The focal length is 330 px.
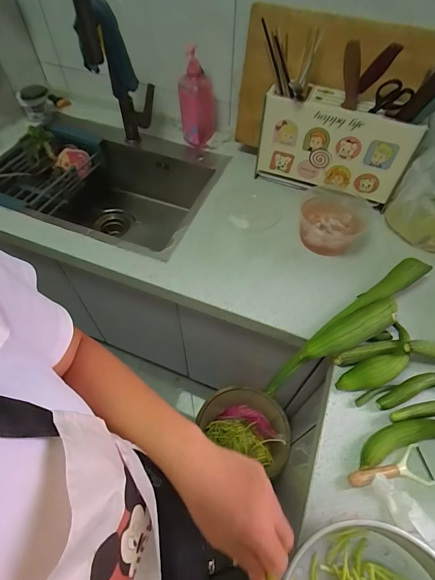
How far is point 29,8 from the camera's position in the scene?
2.980ft

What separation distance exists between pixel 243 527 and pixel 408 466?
0.41 metres

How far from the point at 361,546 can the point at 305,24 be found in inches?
37.71

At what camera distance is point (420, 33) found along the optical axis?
26.95 inches

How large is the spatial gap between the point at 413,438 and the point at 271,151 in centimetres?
71.7

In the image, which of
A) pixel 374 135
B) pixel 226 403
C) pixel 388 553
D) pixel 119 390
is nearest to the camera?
pixel 119 390

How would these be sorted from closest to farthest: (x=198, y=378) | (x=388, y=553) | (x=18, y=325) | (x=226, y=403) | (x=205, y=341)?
1. (x=18, y=325)
2. (x=388, y=553)
3. (x=205, y=341)
4. (x=226, y=403)
5. (x=198, y=378)

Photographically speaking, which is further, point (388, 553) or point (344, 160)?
point (344, 160)

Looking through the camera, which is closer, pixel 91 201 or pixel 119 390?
pixel 119 390

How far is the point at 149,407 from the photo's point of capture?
0.32 metres

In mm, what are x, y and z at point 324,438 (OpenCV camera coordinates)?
(184, 254, 563)

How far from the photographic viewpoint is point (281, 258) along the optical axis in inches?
30.83

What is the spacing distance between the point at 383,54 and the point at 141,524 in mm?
861

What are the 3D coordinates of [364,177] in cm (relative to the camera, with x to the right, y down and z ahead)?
(36.3, -27.7, 80.9)

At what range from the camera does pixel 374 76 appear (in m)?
0.68

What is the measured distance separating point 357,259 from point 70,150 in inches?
35.38

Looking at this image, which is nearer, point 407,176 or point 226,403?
point 407,176

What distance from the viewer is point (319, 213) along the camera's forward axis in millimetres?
780

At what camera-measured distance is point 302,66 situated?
2.424ft

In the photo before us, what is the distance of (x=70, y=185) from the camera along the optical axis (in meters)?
0.95

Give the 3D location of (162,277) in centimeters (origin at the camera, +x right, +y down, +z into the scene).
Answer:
(-12.4, -2.8, 74.1)

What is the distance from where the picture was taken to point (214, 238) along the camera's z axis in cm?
82.0

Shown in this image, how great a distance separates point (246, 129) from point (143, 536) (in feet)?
3.05
